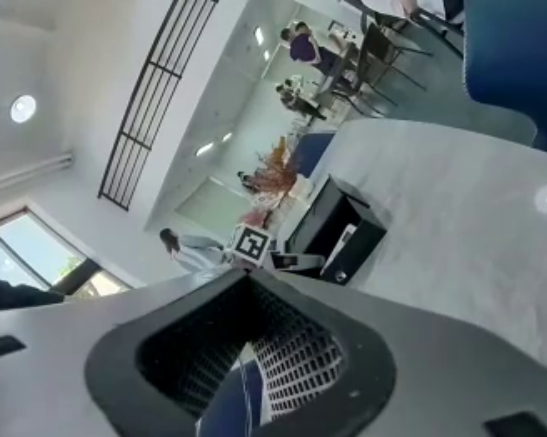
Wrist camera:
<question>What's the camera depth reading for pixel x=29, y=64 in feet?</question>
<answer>8.5</answer>
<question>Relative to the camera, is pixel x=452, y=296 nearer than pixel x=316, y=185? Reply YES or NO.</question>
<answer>YES.</answer>
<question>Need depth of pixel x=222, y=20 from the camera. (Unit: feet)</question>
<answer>10.0</answer>
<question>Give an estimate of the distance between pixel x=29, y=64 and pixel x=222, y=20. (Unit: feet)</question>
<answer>11.6</answer>
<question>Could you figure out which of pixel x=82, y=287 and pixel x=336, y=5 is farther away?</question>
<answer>pixel x=82, y=287</answer>
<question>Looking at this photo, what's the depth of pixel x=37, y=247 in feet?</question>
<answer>10.4</answer>
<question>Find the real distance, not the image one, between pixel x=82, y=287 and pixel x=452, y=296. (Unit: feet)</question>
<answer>14.6</answer>
